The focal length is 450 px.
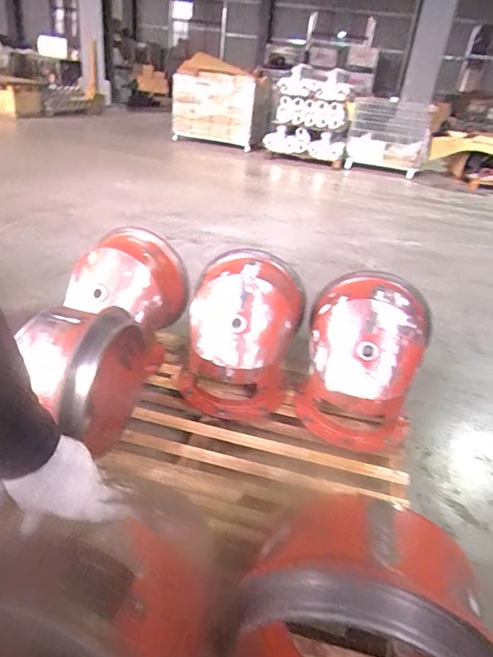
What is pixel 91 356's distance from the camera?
90.5cm

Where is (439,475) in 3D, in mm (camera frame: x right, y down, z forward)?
(555, 425, 1286)

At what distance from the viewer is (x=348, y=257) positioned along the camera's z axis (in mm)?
2808

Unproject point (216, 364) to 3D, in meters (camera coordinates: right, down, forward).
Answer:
(-0.081, 0.099, 1.207)

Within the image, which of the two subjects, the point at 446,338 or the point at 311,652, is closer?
the point at 311,652

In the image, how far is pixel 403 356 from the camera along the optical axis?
1.161 m

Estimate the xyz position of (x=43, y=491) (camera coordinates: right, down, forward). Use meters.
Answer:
(-0.216, 0.174, 0.477)

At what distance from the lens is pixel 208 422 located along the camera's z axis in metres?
1.239

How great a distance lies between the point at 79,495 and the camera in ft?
1.633

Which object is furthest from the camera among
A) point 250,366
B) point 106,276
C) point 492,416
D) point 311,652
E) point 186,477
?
point 492,416

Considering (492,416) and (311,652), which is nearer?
(311,652)

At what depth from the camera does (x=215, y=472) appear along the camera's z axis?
1.106 meters

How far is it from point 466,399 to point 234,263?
1019mm

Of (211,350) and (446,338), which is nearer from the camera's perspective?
(211,350)

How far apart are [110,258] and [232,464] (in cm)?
67.5

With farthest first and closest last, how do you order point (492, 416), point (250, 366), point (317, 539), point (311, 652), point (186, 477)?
point (492, 416) → point (250, 366) → point (186, 477) → point (311, 652) → point (317, 539)

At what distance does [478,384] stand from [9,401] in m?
1.739

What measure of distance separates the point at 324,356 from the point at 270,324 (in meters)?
0.172

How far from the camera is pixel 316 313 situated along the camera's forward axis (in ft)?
4.239

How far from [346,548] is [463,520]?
80.4cm

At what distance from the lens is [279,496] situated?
1.002 m

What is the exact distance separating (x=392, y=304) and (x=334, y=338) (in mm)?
178

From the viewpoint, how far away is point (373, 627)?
0.466 metres
